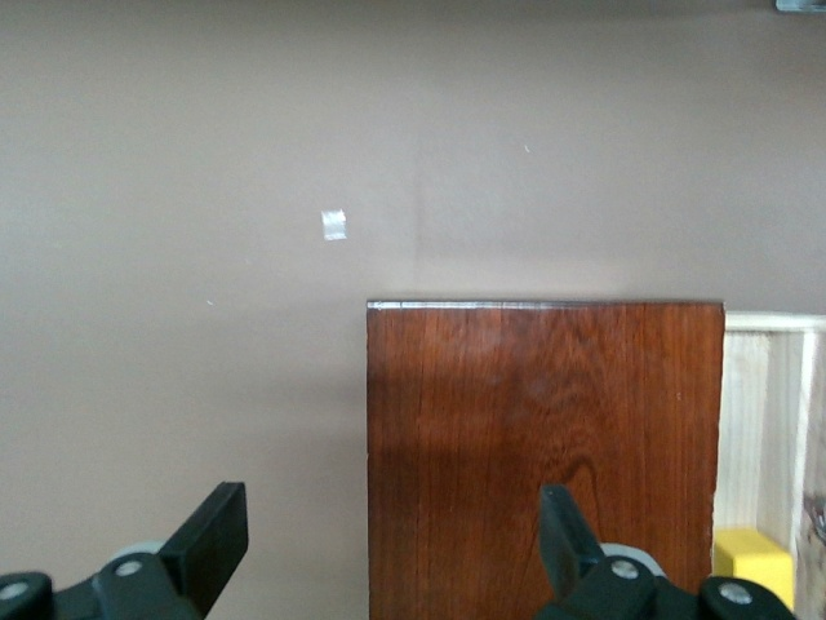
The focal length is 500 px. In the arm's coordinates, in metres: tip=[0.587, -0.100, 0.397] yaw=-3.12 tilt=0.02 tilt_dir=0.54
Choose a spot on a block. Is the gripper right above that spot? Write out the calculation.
Block: at (753, 563)
Going straight down, the gripper lands at: (408, 374)
Offset right in the picture ~ 0.286 m
Offset up in the picture ~ -0.177 m
Picture right, in the arm's axes = (cos(yaw), sin(yaw)) = (cos(-3.12), sin(-3.12)) = (-1.000, -0.022)
Picture up, in the arm's axes = (-sin(yaw), cos(yaw)) = (0.022, -1.000)
Move = offset right * picture right + offset up * picture up = 0.286 * (-1.000, -0.022) + (-0.177) * (0.022, -1.000) = (-0.290, 0.171) m
Goal = tip + move = (0.587, -0.100) + (-0.290, 0.171) = (0.297, 0.071) m
Distance to move = sqrt((-0.290)**2 + 0.171**2) = 0.337 m
Lined up (within 0.02 m)? 0.337 >= 0.02, so no
